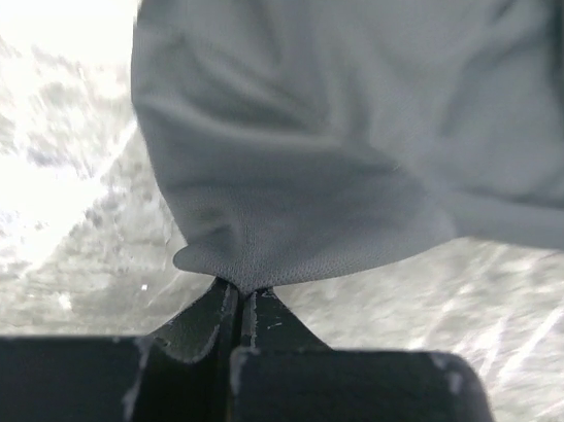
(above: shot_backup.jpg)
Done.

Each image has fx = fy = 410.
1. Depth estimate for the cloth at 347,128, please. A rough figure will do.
approximately 8 in
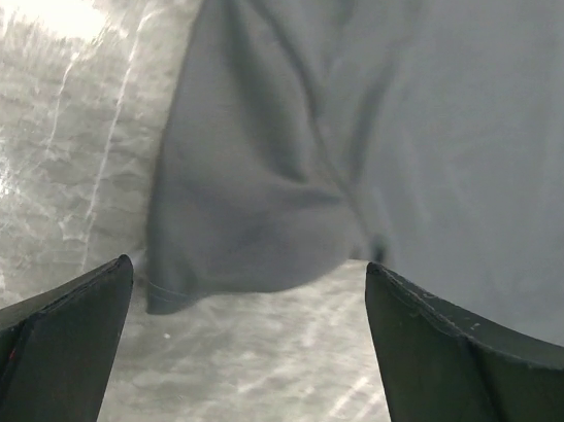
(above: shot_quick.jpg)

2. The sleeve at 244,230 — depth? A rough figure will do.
approximately 9 in
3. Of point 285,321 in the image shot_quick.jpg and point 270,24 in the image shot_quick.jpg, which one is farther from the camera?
point 285,321 in the image shot_quick.jpg
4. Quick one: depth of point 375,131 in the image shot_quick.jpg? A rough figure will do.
approximately 10 in
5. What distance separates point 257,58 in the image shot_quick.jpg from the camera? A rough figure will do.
approximately 8 in
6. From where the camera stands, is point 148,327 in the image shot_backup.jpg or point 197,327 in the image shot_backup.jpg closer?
point 197,327 in the image shot_backup.jpg
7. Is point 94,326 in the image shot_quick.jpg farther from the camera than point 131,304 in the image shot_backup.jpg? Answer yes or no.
no
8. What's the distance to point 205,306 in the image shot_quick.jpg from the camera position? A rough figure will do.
approximately 9 in
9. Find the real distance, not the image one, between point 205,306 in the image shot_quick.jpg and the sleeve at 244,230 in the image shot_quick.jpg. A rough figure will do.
approximately 2 in
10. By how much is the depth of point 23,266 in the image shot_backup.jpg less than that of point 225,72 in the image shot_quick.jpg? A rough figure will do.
1 in
